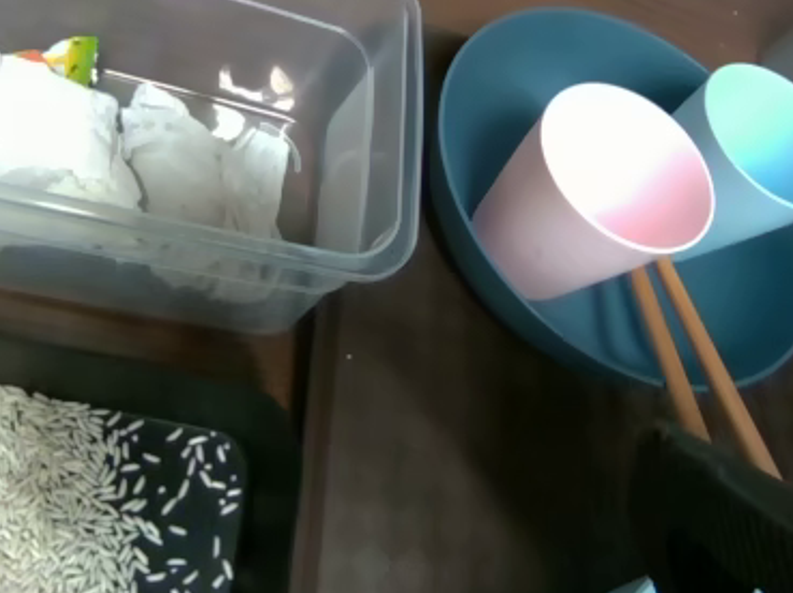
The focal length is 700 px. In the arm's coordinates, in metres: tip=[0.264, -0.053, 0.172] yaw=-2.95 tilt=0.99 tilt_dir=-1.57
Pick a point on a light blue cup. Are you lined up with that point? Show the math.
Light blue cup: pixel (768, 138)
Where the gripper would land if lowered vertically: (145, 541)
Offset right in the image ≈ 0.268 m
Offset up in the image ≈ 0.178 m
Image right, in the arm's axes = (cos(yaw), sin(yaw)) = (cos(-2.95), sin(-2.95)) = (-0.982, -0.190)
Image up, in the arm's axes = (-sin(yaw), cos(yaw)) = (0.190, -0.982)
Move = offset right · image right + offset up · image up = 0.268 · (-0.982, -0.190) + 0.178 · (0.190, -0.982) = (-0.229, -0.226) m
New position = tip + move = (0.264, -0.053) + (-0.229, -0.226) = (0.035, -0.279) m
Distance to move = √((-0.229)² + (-0.226)²) = 0.322 m
Lined up (within 0.02 m)? 0.322 ≥ 0.02, so no
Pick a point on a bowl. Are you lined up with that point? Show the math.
Bowl: pixel (549, 50)
Where the gripper would land if lowered vertically: (145, 541)
Offset right in the image ≈ 0.185 m
Offset up in the image ≈ 0.244 m
Image right, in the arm's axes = (cos(yaw), sin(yaw)) = (cos(-2.95), sin(-2.95)) = (-0.982, -0.190)
Image up, in the arm's axes = (-sin(yaw), cos(yaw)) = (0.190, -0.982)
Move = offset right · image right + offset up · image up = 0.185 · (-0.982, -0.190) + 0.244 · (0.190, -0.982) = (-0.135, -0.275) m
New position = tip + move = (0.264, -0.053) + (-0.135, -0.275) = (0.129, -0.328) m
Distance to move = √((-0.135)² + (-0.275)²) = 0.306 m
Lined up (within 0.02 m)? 0.306 ≥ 0.02, so no
